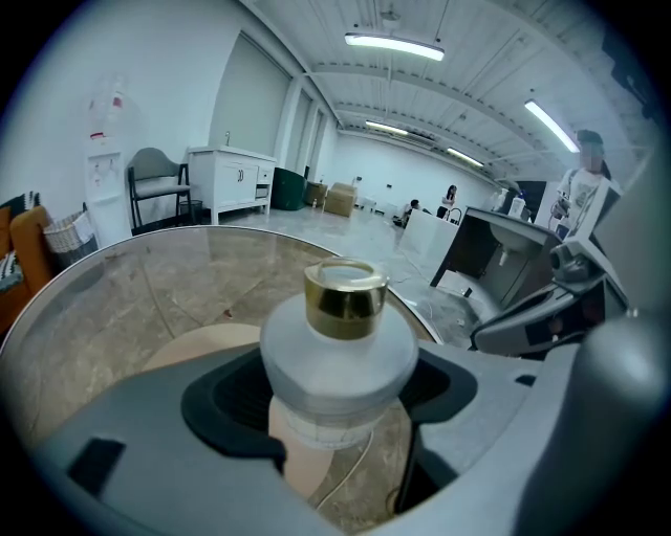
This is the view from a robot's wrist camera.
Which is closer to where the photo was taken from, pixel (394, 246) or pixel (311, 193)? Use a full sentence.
The nearer to the camera, of pixel (394, 246) and pixel (311, 193), is pixel (394, 246).

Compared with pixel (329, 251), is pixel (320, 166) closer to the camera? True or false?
false

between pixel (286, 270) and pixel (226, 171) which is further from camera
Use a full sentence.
Seen from the camera, of pixel (286, 270) and pixel (226, 171) the further one is pixel (226, 171).

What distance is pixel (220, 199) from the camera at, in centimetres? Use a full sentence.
The camera depth at pixel (220, 199) is 130 cm.

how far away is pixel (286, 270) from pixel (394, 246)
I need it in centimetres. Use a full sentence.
Pixel (394, 246) and pixel (286, 270) are 205 cm apart.

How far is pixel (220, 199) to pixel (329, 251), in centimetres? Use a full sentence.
Taking depth into account, pixel (220, 199) and pixel (329, 251) are 158 cm apart.

